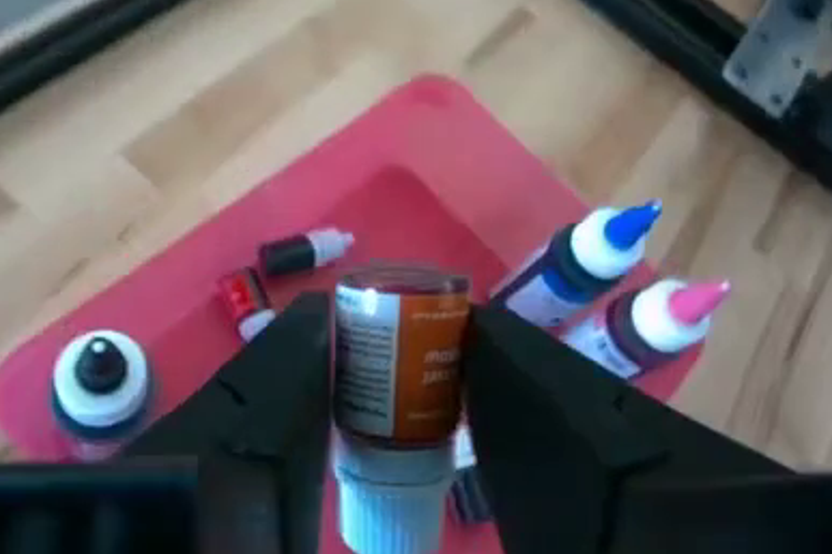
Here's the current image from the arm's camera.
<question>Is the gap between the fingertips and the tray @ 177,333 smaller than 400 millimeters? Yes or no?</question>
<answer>Yes.</answer>
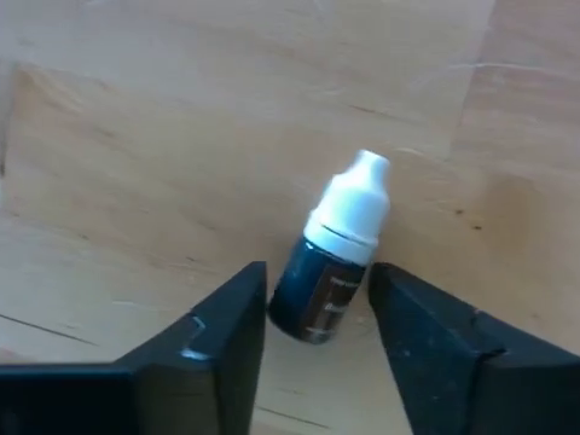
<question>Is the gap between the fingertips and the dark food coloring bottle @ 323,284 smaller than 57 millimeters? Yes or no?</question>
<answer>Yes.</answer>
